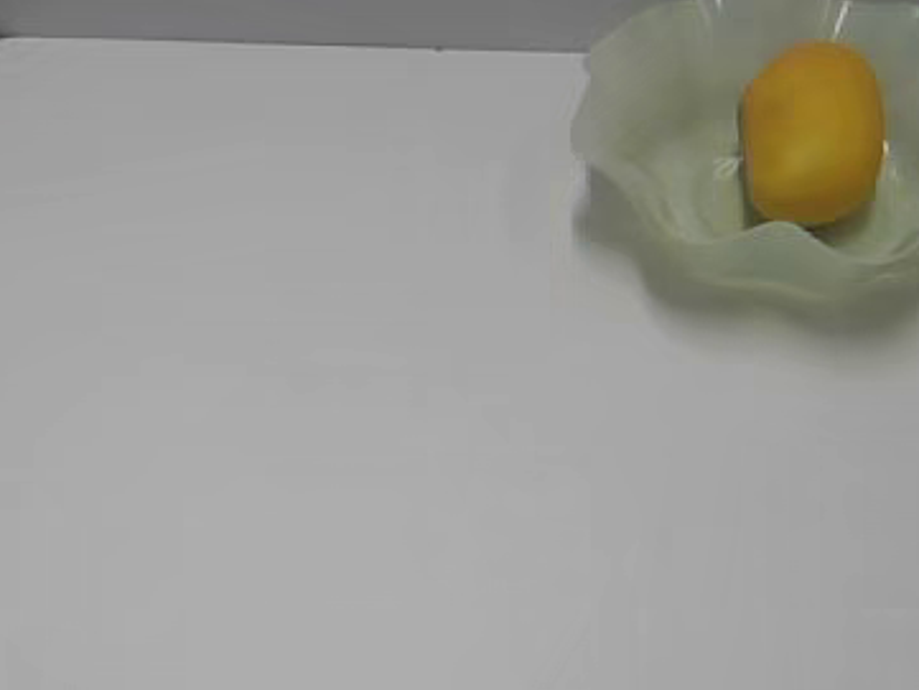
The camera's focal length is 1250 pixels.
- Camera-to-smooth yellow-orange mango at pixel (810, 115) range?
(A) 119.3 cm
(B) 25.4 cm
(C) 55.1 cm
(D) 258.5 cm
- C
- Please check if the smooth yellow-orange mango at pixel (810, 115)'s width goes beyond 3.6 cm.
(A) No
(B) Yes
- B
